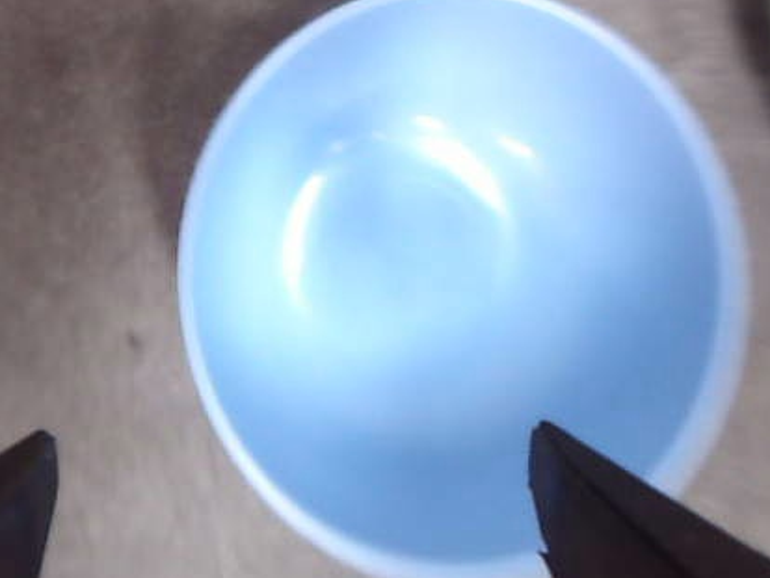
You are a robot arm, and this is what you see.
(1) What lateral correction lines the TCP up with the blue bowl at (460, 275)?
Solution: 1.8 in to the right.
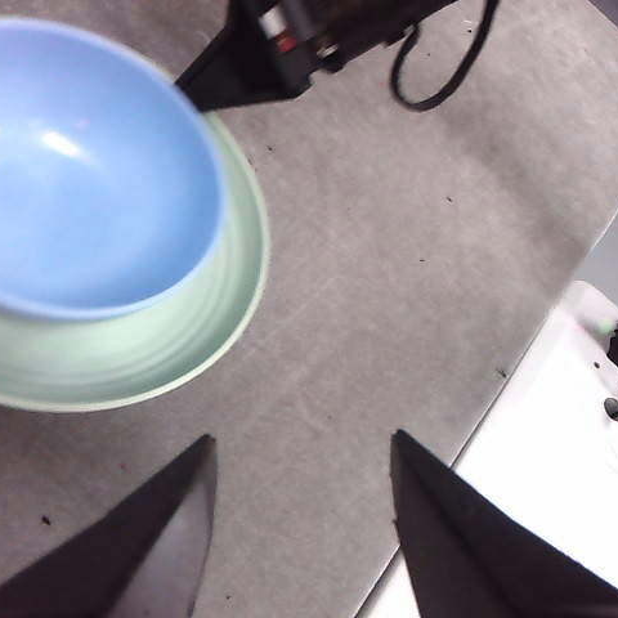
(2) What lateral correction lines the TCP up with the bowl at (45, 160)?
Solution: 5.0 in to the left.
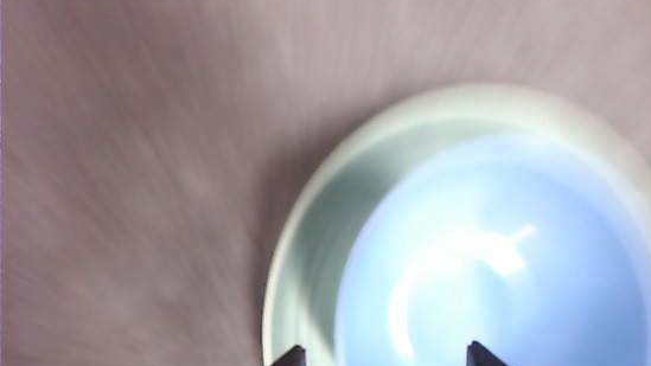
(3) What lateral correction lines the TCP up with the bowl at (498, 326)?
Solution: 2.1 in to the right.
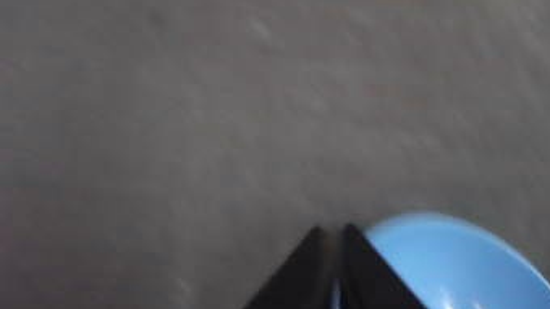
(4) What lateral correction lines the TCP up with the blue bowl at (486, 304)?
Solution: 3.2 in to the right.
